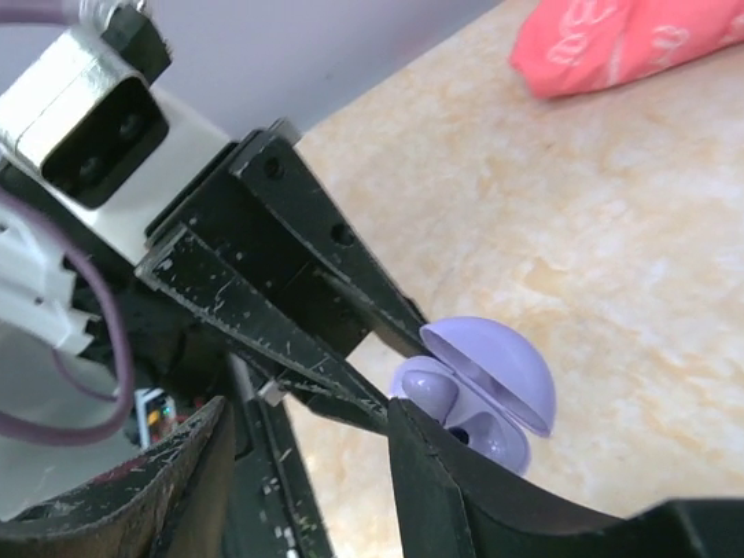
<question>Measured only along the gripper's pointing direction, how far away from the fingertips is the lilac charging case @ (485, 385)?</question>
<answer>approximately 1 centimeter</answer>
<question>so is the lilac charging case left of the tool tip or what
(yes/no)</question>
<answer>no</answer>
